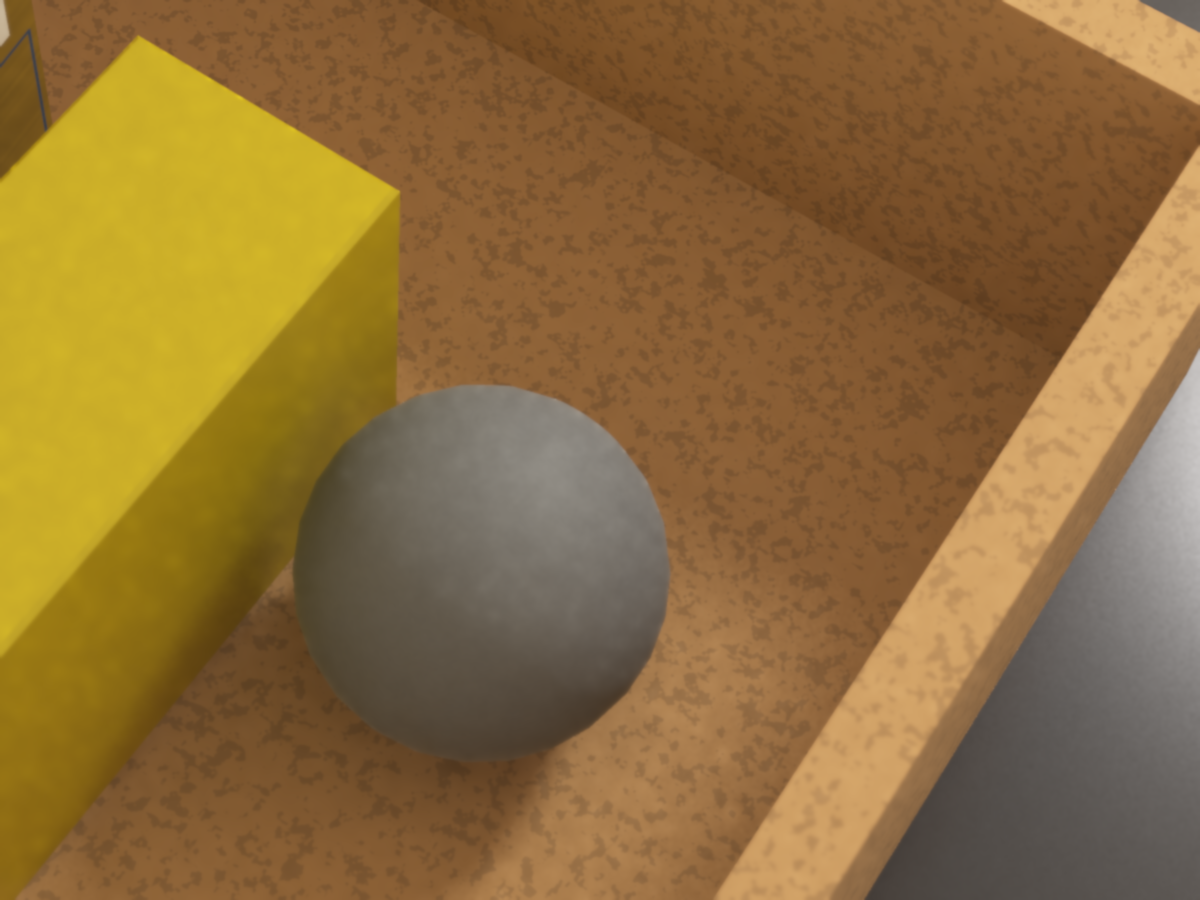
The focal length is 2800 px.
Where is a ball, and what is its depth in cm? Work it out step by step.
Location: (481, 573)
Edge pixels: (292, 573), (669, 573)
Size in the image = 669 - 292 = 377 px
True size ≈ 5.2 cm
Distance = focal length * true size / size in the image = 2800 * 5.2 / 377 = 38.6 cm
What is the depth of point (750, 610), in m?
0.422
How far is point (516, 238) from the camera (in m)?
0.451
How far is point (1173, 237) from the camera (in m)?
0.373
